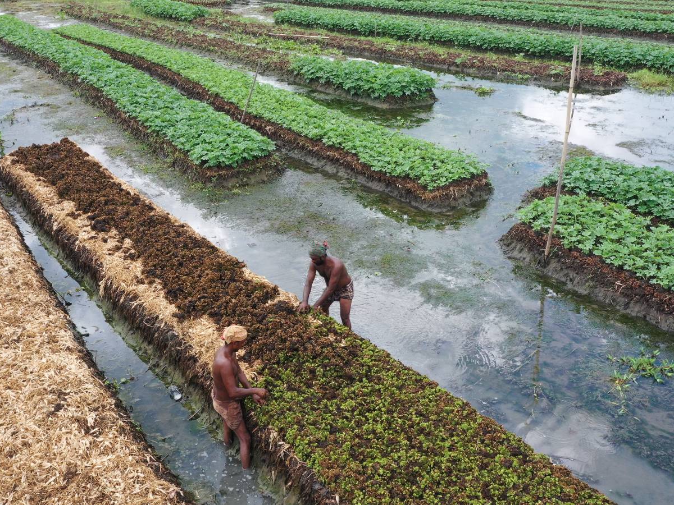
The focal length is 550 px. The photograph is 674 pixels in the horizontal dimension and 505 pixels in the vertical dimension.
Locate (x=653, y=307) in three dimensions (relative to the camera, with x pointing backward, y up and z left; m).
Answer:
(-9.54, -0.93, -5.38)

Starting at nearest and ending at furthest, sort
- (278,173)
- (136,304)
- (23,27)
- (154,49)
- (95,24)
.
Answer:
(136,304) → (278,173) → (154,49) → (23,27) → (95,24)

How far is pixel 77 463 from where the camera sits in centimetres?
616

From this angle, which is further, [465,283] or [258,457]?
[465,283]

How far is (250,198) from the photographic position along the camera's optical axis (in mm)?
13800

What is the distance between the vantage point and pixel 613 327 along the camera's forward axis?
9438mm

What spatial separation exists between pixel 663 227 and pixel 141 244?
10121 millimetres

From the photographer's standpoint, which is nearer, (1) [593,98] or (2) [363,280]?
(2) [363,280]

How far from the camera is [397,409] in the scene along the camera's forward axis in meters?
6.74

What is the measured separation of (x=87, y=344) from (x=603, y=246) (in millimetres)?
9418

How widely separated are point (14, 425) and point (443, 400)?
17.4 ft

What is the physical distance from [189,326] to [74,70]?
18.2m

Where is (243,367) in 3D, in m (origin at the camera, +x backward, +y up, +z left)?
(-7.56, -1.59, 1.30)

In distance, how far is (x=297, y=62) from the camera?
2388cm

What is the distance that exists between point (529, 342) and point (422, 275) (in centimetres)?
248

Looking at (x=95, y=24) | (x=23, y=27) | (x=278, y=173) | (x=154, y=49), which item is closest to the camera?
(x=278, y=173)

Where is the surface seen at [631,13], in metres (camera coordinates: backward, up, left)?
(-33.24, 14.19, -17.43)

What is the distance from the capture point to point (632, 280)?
988 cm

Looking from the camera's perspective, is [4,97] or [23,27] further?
[23,27]

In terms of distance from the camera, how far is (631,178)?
1311cm

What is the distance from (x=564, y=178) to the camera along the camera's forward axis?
44.4 ft

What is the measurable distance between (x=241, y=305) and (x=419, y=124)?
12097 millimetres

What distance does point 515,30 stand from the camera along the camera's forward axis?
107 feet
